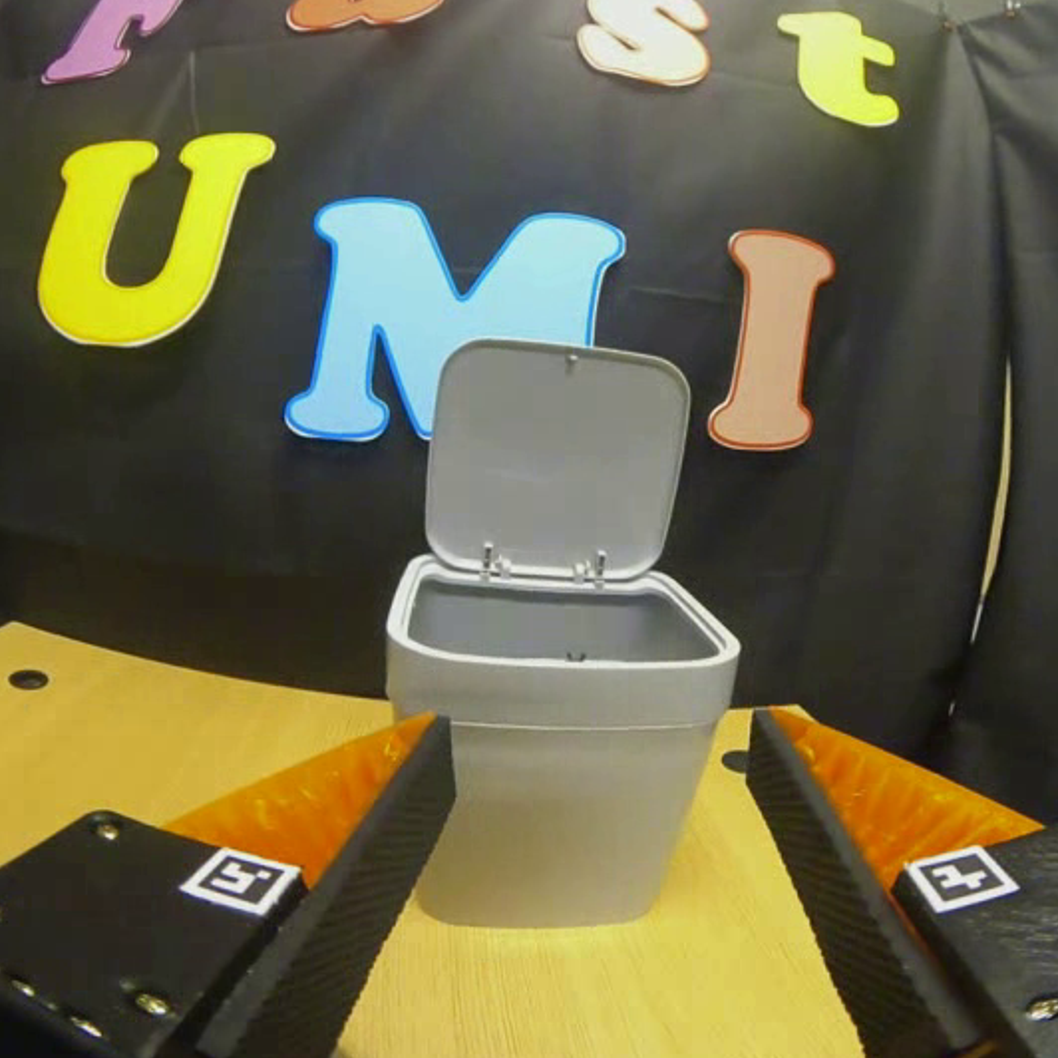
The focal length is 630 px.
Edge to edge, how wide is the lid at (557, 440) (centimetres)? 18.9 cm.
